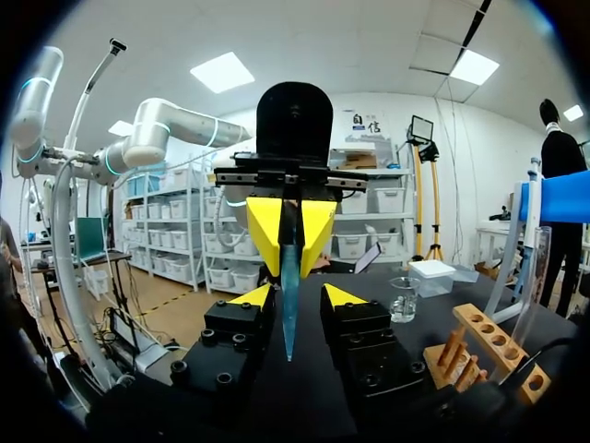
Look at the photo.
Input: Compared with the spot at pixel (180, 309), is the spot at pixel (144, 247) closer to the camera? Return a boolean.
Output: false
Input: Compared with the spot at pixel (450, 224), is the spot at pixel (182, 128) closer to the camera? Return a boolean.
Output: true
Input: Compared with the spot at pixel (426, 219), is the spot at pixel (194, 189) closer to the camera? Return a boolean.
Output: false
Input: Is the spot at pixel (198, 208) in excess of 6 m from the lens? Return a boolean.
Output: false
